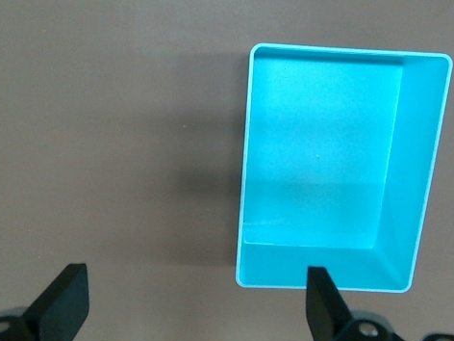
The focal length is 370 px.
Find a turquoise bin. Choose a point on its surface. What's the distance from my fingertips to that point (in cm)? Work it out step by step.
Where the fingertips would meet: at (200, 275), depth ≈ 16.4 cm
Turquoise bin: at (343, 124), depth ≈ 55.3 cm
Ahead = object depth - fingertip depth = 55.3 - 16.4 = 38.9 cm
Right of the fingertips ≈ 18.7 cm
Down from the fingertips ≈ -8.3 cm
Straight-line distance = √(ahead² + right² + down²) = √(38.9² + 18.7² + (-8.3)²) = 44.0 cm
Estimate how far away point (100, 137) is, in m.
0.554
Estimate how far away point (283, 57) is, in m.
0.526
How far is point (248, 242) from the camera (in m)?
0.595
